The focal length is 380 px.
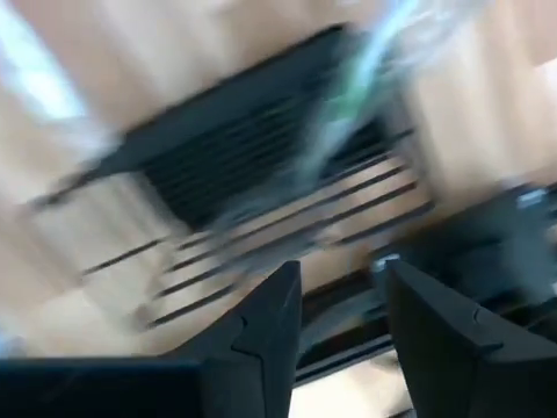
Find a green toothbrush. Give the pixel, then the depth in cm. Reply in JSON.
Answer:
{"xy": [352, 81], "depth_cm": 22.3}

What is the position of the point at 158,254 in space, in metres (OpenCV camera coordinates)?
(-0.088, 0.034, 0.286)

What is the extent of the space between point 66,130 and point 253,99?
4.70 inches

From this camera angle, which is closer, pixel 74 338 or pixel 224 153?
pixel 224 153

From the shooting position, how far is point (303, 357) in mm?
316

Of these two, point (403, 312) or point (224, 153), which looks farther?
point (224, 153)

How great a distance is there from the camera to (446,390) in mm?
66

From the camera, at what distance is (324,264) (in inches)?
11.36

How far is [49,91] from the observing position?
0.233 meters

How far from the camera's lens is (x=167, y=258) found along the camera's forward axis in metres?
0.288

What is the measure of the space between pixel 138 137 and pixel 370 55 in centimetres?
15.1

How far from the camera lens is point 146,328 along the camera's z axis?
1.051 feet

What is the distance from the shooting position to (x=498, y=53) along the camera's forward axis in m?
0.217

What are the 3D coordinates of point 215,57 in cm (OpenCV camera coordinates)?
(-3.6, -8.9, 22.3)

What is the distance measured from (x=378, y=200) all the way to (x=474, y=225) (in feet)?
0.220

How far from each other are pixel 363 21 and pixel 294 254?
0.540 feet

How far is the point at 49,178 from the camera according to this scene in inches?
10.22

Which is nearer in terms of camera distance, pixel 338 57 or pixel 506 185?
pixel 338 57
